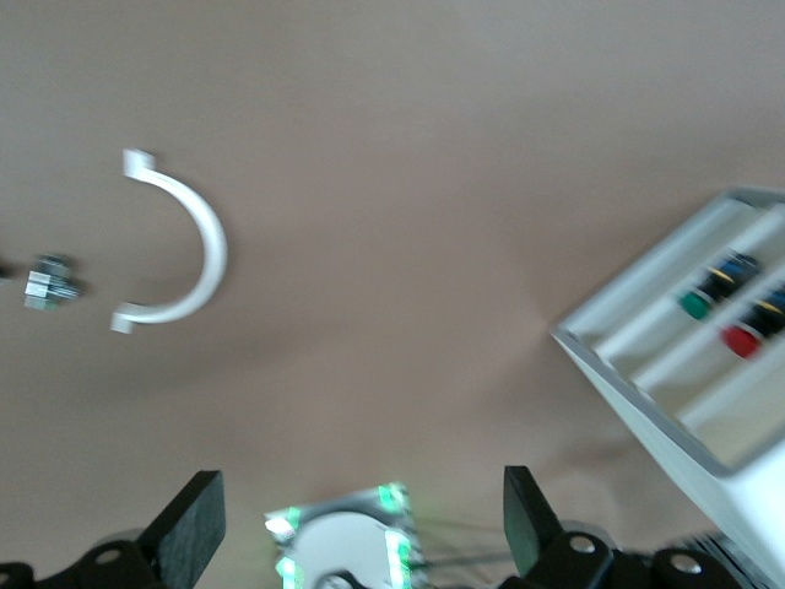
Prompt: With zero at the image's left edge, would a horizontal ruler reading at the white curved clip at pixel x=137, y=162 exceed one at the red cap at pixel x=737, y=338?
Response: No

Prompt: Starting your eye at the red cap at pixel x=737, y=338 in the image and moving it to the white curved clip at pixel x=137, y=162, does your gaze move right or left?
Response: Left

